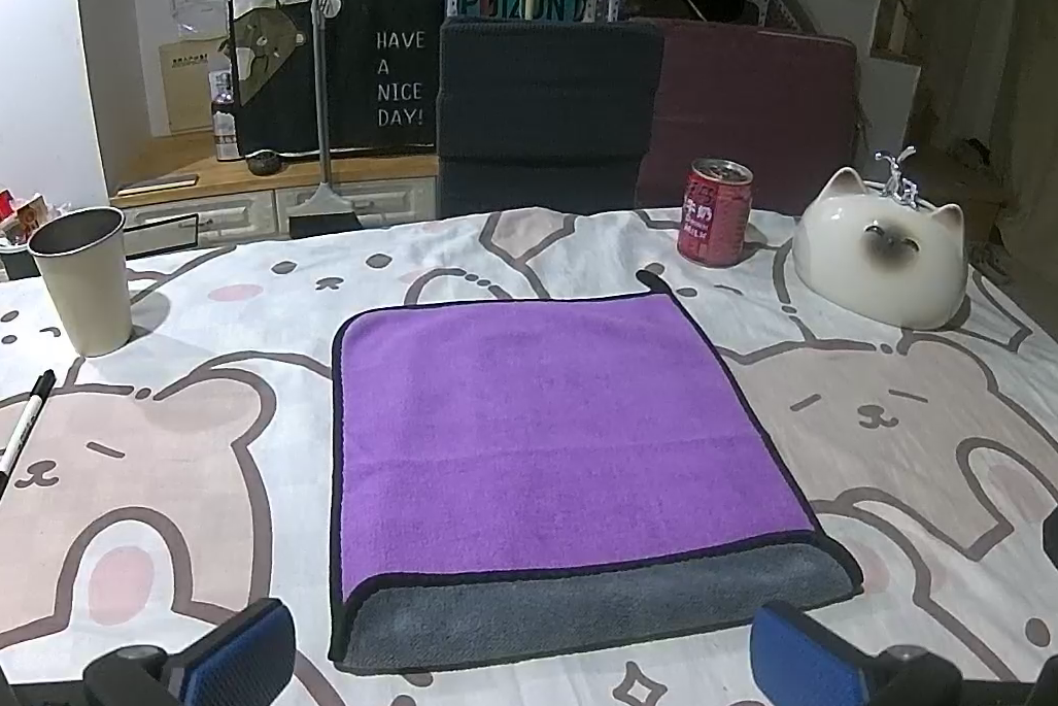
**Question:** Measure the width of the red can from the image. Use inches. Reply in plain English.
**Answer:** The span of the red can from edge to edge is 2.5 in.

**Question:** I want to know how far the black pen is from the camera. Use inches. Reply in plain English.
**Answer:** The picture puts the black pen at a depth of 20.5 in.

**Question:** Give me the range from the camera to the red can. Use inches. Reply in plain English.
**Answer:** The range from the camera to the red can is 26.0 in.

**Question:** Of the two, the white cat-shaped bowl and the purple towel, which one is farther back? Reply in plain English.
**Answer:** Of the white cat-shaped bowl and the purple towel, the one farther from the camera is the white cat-shaped bowl.

